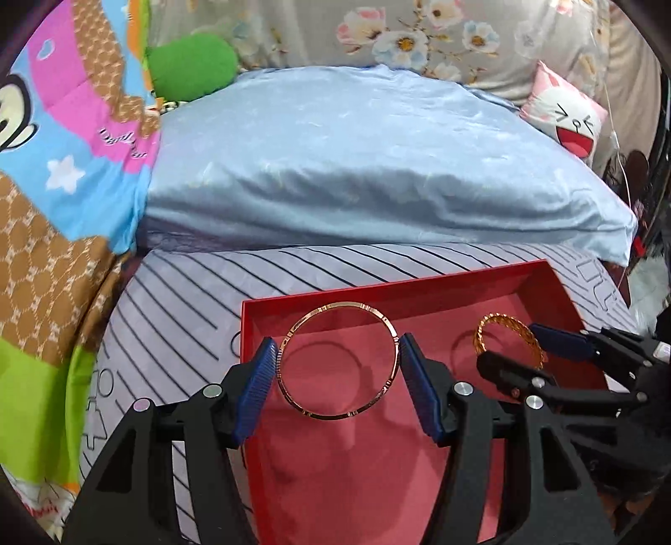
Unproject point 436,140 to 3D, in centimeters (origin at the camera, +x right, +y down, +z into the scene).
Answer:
(16.0, -21.0, 34.9)

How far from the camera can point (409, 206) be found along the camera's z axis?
1.003 ft

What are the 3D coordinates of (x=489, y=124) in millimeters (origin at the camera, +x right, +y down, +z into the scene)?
(393, -378, 492)

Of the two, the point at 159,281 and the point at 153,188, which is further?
the point at 153,188

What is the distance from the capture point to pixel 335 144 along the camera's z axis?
12.05 inches

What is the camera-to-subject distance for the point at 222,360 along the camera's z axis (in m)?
0.17

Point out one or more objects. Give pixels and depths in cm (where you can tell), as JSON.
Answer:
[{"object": "box", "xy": [558, 294]}, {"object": "bangle", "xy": [293, 403]}, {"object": "striped sheet", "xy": [175, 302], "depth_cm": 19.5}]

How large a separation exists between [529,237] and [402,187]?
0.26m

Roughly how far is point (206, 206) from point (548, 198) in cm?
50.7

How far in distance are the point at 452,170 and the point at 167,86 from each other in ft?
2.57

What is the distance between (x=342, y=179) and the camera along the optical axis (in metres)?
0.28

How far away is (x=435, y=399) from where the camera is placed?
71 millimetres

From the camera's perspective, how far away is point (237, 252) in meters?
0.24

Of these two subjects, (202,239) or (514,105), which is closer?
(202,239)

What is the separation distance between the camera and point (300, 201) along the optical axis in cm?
28.8

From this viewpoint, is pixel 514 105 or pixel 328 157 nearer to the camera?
pixel 328 157

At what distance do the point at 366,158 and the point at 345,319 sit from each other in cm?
20.3

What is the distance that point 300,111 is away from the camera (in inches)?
15.82
